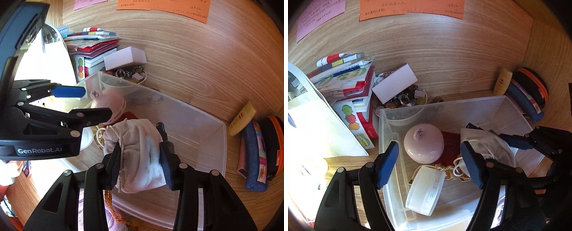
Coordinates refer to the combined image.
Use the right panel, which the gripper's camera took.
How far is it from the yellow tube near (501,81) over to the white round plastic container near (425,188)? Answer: About 13.7 inches
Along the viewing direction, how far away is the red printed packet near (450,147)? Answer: About 7.1 inches
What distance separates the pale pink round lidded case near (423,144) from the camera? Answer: About 6.0 inches
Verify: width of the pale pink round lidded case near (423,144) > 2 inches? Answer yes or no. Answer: Yes
